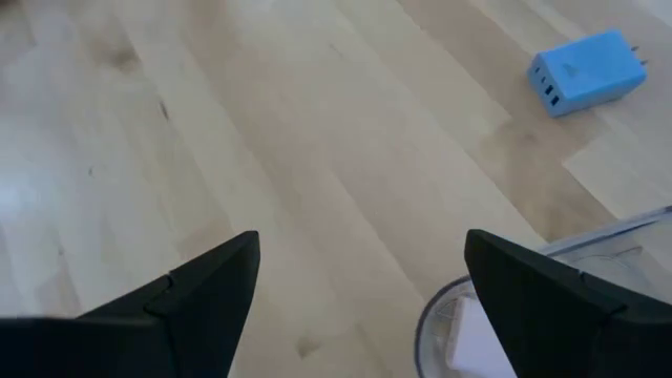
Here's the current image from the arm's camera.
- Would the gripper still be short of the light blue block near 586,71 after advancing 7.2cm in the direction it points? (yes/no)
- Yes.
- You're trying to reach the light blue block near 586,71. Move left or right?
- right
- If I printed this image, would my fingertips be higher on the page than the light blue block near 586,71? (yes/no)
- No.
